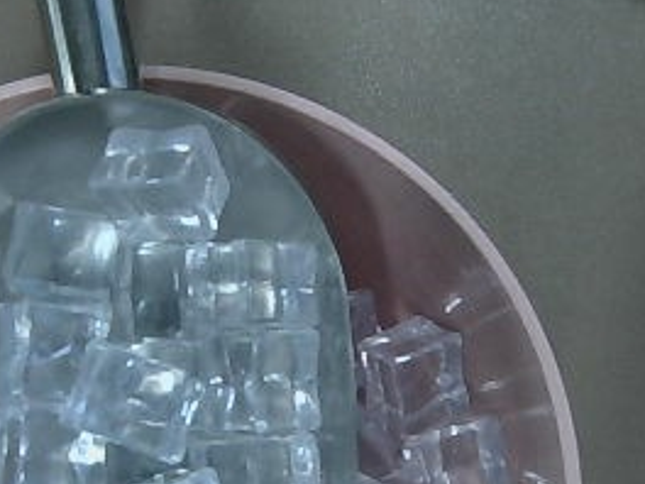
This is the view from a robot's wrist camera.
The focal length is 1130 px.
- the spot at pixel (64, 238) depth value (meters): 0.265
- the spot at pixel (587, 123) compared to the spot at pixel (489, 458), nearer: spot at pixel (489, 458)
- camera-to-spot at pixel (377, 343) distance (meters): 0.292
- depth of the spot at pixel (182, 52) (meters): 0.372
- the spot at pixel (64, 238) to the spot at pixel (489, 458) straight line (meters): 0.117
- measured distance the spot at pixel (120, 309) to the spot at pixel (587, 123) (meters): 0.168
